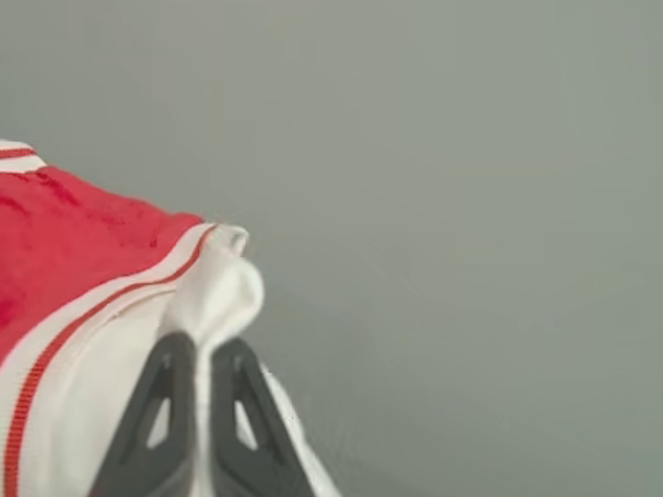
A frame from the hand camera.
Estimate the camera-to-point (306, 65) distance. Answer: 30.9 cm
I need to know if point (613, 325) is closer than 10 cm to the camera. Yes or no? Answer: no
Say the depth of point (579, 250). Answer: 33.8 cm
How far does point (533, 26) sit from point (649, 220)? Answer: 9.7 cm
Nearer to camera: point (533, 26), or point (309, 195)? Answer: point (533, 26)
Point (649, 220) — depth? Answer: 32.4 cm
